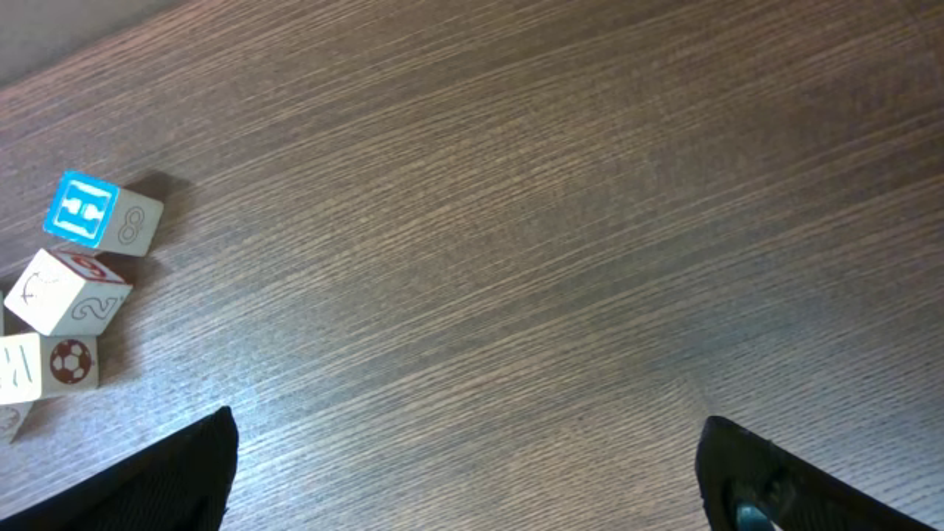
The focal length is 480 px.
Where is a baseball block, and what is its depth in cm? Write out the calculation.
Location: (47, 363)
Endpoints: (44, 337), (51, 395)
Span in the image = sqrt((51 - 44)**2 + (395 - 337)**2) = 58 px
Physical span ~ 2.6 cm
Distance from the camera = focal length * physical span / span in the image = 480 * 2.6 / 58 = 21.5 cm
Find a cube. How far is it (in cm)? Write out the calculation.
Location: (103, 216)
Endpoints: (92, 247), (114, 186)
Span in the image = sqrt((114 - 92)**2 + (247 - 186)**2) = 65 px
Physical span ~ 2.9 cm
Distance from the camera = focal length * physical span / span in the image = 480 * 2.9 / 65 = 21.4 cm
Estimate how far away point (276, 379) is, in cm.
23.1
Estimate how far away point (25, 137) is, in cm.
25.7
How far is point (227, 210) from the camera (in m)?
0.24
